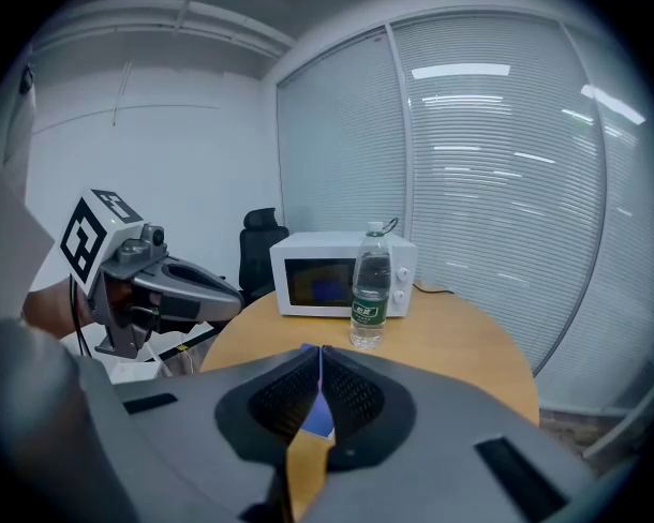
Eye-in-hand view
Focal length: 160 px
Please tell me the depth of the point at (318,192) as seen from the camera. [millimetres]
Roughly 1153 millimetres.
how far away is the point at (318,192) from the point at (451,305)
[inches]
I get 42.4 inches.
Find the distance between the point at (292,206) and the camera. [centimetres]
Roughly 137.2 centimetres from the viewpoint.
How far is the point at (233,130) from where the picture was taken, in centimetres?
107.5 centimetres.
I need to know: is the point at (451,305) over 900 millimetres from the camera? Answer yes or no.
no
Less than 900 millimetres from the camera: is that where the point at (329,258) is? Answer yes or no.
yes
